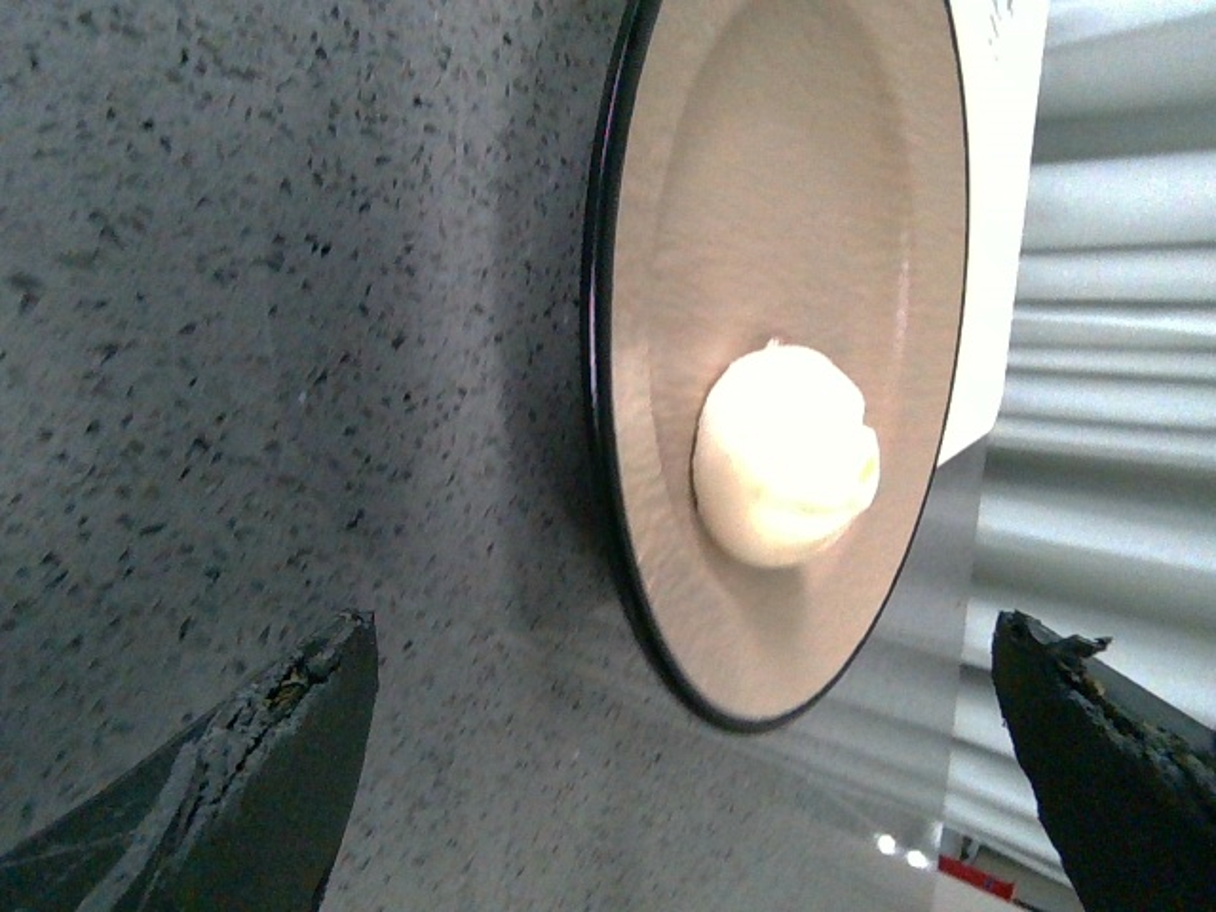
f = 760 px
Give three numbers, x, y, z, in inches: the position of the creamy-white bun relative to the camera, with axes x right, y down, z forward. (1.7, -0.2, 7.0)
